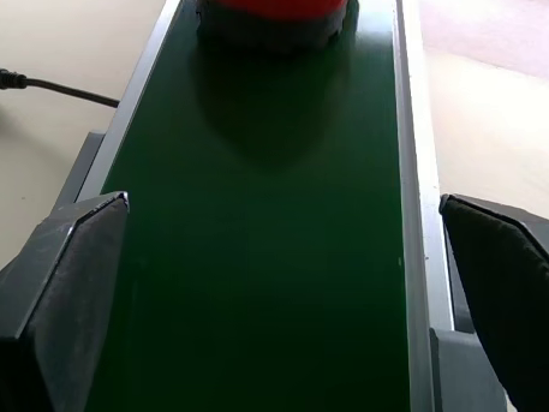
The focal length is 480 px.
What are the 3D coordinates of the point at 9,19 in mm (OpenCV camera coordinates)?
(-159, -112, 270)

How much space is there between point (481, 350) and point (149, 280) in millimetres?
70

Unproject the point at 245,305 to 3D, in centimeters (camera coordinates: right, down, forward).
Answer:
(-0.7, 2.3, 10.8)

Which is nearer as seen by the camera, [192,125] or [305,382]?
[305,382]

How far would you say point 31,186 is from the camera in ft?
0.663

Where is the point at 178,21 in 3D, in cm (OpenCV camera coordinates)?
(-3.5, -6.6, 16.6)

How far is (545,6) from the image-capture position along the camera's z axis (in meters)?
0.303

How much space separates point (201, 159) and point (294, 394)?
6.6 cm

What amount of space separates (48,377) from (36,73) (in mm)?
225

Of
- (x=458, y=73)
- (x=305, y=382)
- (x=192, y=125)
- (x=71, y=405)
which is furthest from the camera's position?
(x=458, y=73)

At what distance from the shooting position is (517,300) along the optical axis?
7.8 cm

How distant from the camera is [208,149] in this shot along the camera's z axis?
134 millimetres

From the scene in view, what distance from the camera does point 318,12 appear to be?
14.3cm

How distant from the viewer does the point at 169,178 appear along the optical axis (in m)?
0.127

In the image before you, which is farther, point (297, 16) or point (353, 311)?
point (297, 16)

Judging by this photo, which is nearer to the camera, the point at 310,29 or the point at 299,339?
the point at 299,339

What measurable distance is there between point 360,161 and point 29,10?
9.82 inches

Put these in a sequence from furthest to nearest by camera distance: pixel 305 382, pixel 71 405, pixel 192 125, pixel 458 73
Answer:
pixel 458 73
pixel 192 125
pixel 305 382
pixel 71 405

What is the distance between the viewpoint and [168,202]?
12.2cm

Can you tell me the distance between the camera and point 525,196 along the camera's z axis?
8.22 inches

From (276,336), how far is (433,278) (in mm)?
38

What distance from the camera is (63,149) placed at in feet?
0.704

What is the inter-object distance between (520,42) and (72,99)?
0.251 metres
